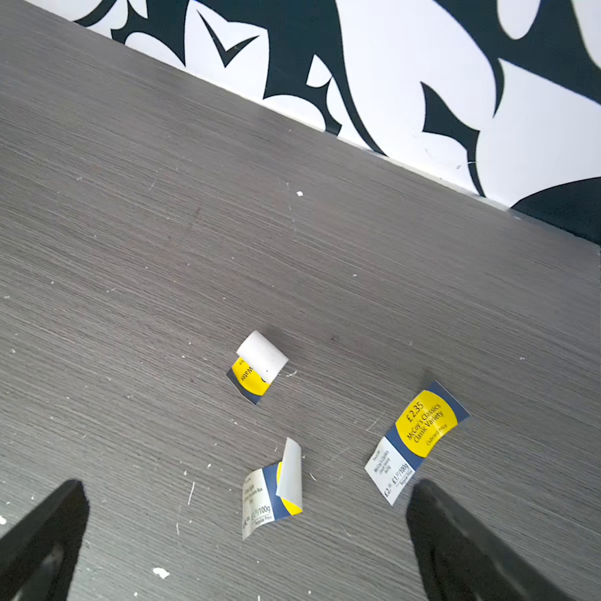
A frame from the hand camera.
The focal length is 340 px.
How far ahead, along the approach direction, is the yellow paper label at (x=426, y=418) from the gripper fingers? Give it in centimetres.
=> 18.8
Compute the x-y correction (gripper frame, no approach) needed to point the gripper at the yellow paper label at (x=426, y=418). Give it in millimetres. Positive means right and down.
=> 168, 155
